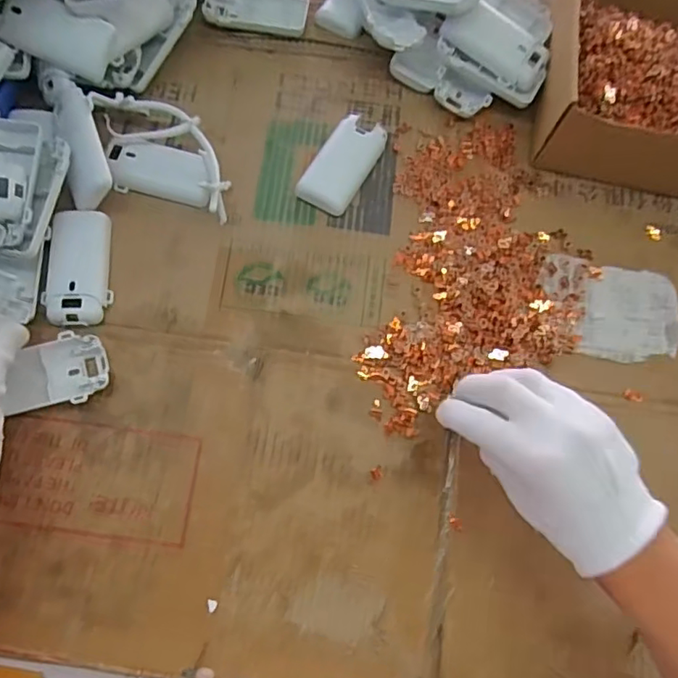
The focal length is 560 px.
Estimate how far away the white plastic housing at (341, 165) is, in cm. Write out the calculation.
Opposite edges: (378, 124), (321, 210)
True size ≈ 8.7 cm
Apparent size = √((378 − 321)² + (210 − 124)²) = 103 px
Distance = focal length × true size ÷ apparent size = 560 × 8.7 ÷ 103 = 47.3 cm
